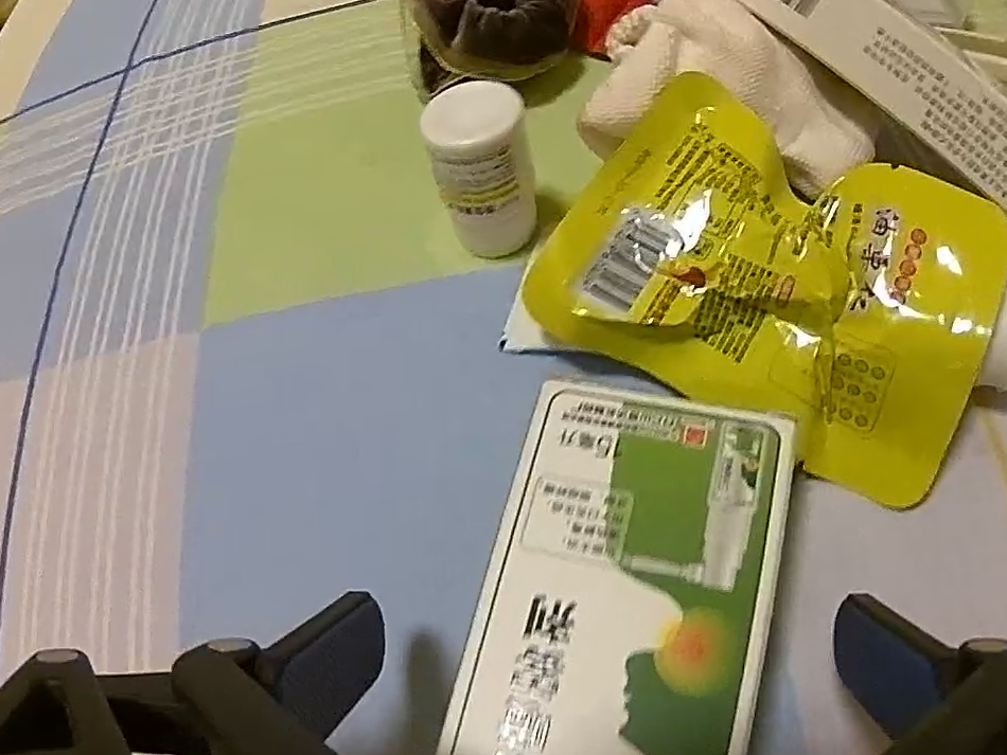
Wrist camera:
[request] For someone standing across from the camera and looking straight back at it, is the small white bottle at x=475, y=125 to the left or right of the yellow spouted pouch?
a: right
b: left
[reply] a
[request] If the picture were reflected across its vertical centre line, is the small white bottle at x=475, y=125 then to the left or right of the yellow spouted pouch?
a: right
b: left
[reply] a
